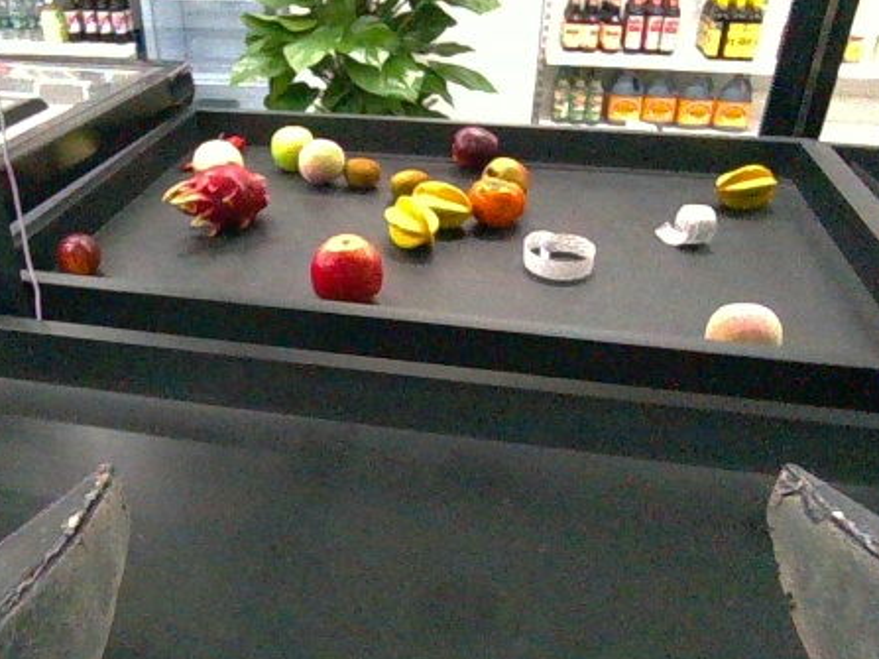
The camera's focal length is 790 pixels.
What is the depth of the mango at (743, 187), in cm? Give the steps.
Actual size ≈ 9.5 cm
Opposite edges: (714, 187), (775, 187)
Size in pixels = 775 - 714 = 61 px
Distance = focal length × actual size / size in pixels = 790 × 9.5 / 61 = 123.0 cm
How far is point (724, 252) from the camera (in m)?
1.166
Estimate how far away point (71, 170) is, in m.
1.249
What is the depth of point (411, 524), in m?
0.692
